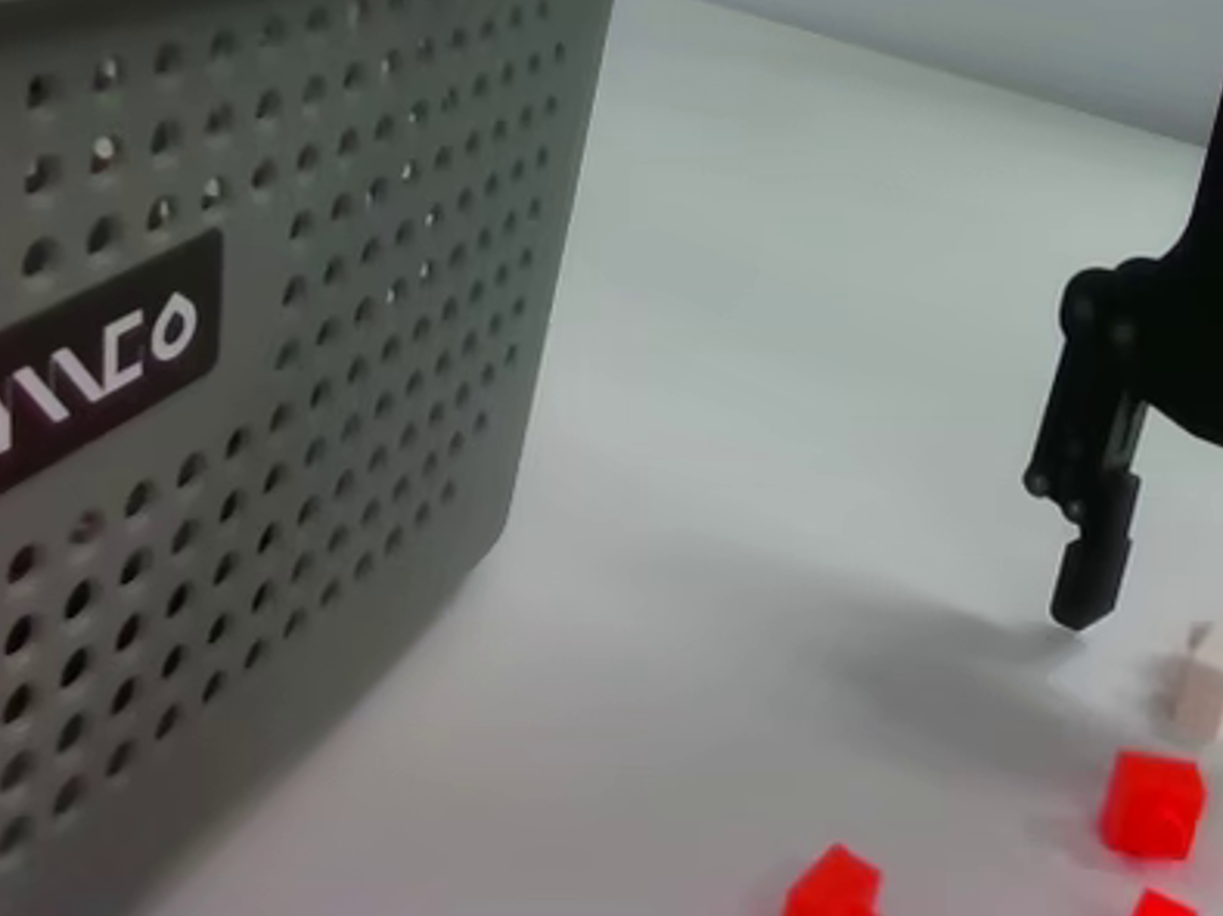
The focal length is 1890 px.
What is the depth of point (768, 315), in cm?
55.7
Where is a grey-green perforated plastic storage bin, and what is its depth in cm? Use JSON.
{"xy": [221, 97], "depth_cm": 24.0}
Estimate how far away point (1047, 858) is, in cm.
34.5
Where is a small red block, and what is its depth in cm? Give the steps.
Location: (1153, 808)
Edges: (1141, 859), (1166, 760)
Span in the image = √((1166 - 1141)² + (859 - 760)²) = 102 px
Physical span ≈ 1.8 cm
Distance from the camera = focal length · physical span / span in the image = 1890 · 1.8 / 102 = 33.4 cm
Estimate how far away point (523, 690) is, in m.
0.36
